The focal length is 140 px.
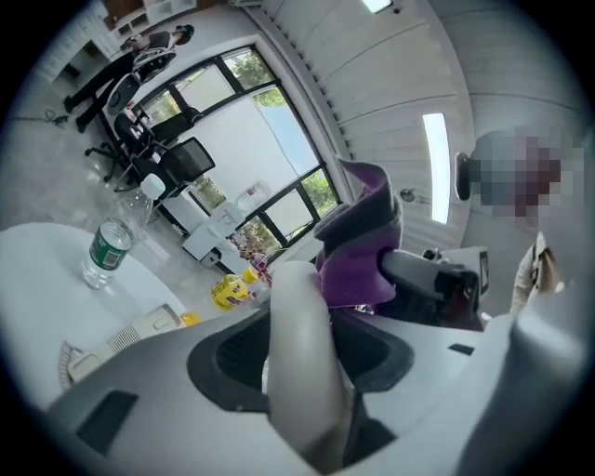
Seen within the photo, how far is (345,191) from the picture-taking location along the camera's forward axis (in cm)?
260.5

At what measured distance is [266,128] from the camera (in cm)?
193.1

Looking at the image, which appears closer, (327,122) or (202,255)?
(202,255)

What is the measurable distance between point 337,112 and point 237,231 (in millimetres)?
2552

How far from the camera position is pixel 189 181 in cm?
117.5

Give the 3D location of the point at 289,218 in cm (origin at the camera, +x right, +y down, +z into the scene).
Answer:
(-18.6, -40.3, 263.1)

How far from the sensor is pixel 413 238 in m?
2.24

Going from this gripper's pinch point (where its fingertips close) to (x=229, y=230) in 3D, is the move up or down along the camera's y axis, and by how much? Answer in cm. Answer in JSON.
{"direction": "up", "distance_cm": 16.9}

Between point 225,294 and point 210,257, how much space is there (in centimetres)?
175.6

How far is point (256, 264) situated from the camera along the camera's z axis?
2.32 metres

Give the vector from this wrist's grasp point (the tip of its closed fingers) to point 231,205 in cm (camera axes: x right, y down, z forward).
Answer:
(-82.6, -45.8, 146.7)

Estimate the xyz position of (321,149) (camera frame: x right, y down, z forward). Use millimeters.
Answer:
(398, -1643, 2275)

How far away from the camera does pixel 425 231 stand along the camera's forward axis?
1.90 metres

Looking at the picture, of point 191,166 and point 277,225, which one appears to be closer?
point 191,166

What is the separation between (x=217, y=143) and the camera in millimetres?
1710

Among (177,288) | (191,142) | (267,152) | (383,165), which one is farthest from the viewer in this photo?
(267,152)

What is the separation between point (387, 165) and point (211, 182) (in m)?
2.74

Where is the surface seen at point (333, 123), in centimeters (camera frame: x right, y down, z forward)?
(55.8, -191.4, 187.8)

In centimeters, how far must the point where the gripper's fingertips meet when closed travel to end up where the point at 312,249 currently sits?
225.8

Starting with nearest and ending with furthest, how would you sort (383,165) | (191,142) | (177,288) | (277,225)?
(177,288)
(191,142)
(383,165)
(277,225)

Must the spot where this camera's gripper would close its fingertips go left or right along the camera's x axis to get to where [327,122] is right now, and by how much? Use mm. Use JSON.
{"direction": "right", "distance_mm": 448}

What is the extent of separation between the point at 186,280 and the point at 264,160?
2.07m

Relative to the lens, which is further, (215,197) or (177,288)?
(215,197)

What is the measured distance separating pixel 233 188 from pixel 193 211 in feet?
2.47

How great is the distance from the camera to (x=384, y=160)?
1758 millimetres

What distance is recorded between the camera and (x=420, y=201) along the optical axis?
1669mm

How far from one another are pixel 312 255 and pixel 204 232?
1.61 metres
